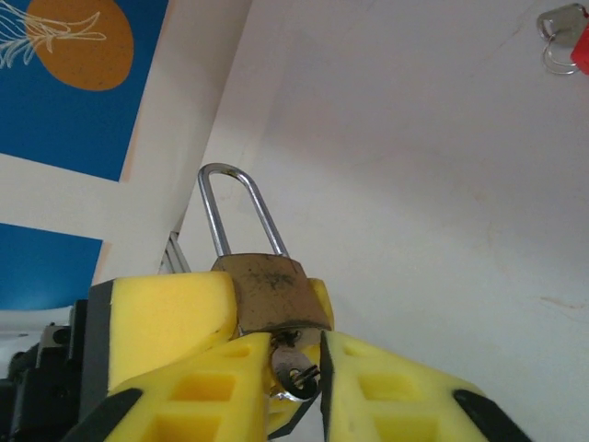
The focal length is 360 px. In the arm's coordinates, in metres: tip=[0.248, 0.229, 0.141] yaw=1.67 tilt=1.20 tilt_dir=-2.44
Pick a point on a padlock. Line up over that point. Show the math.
Padlock: pixel (279, 304)
Going straight down, the gripper lands at: (536, 362)
Gap right in the picture ≈ -0.001 m
Gap up in the picture ≈ 0.011 m
Picture right, in the arm's axes = (cos(yaw), sin(yaw)) = (cos(1.67), sin(1.67)) = (-0.099, 0.995)
Picture up, in the arm's axes = (-sin(yaw), cos(yaw)) = (-0.995, -0.099)
Move = gap right · picture right + gap up · picture up = -0.001 · (-0.099, 0.995) + 0.011 · (-0.995, -0.099) = (-0.011, -0.002) m
Target = tip + move = (0.248, 0.229) + (-0.011, -0.002) = (0.237, 0.227) m
Distance to move = √((-0.011)² + (-0.002)²) = 0.011 m
Lined up already (within 0.02 m)? 0.011 < 0.02, so yes
